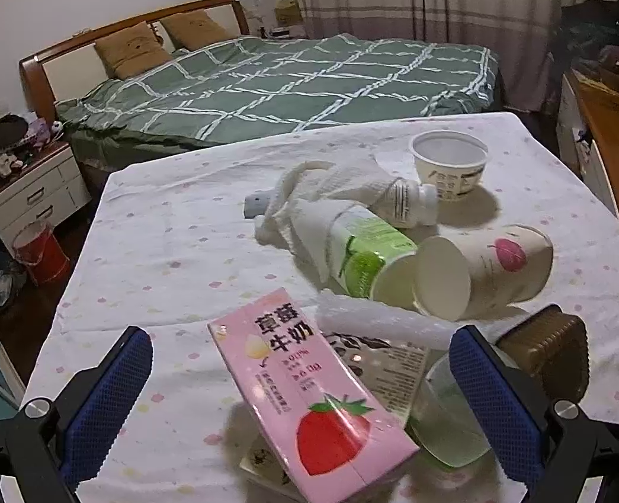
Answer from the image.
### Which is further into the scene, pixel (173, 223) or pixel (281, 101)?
Pixel (281, 101).

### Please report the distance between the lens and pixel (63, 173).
1.574 metres.

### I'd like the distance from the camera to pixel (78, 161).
1.647 metres.

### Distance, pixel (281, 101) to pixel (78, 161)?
1.218 metres.

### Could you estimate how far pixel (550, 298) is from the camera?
0.259 metres.

